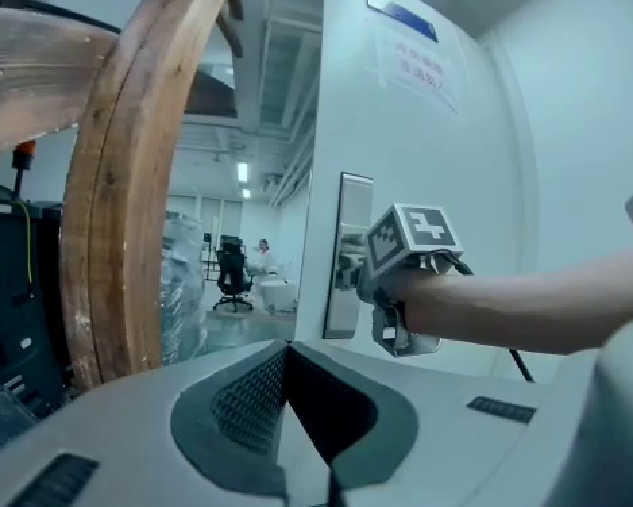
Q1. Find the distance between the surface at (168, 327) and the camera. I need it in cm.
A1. About 70.2 cm

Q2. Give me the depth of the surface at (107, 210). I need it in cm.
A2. About 21.4 cm

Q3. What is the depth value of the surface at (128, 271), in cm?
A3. About 24.8 cm

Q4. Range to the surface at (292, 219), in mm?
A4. About 3263 mm

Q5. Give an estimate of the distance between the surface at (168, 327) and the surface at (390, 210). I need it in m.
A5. About 0.926 m

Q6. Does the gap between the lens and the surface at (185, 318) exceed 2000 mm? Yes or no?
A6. No

